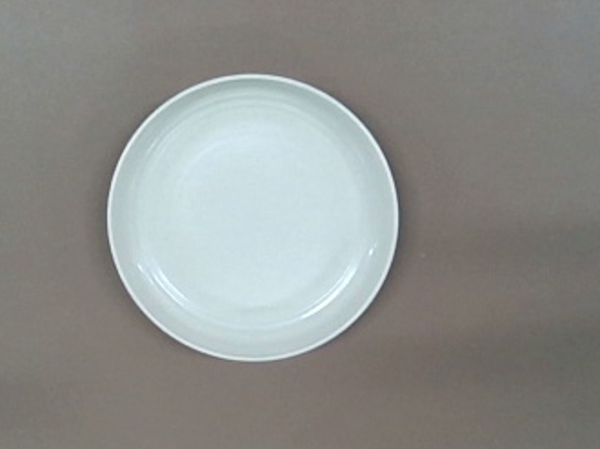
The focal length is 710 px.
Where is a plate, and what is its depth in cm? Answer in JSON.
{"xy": [253, 206], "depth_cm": 49.7}
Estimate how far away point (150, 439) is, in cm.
55.0
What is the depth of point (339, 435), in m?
0.547
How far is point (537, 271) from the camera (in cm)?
51.1
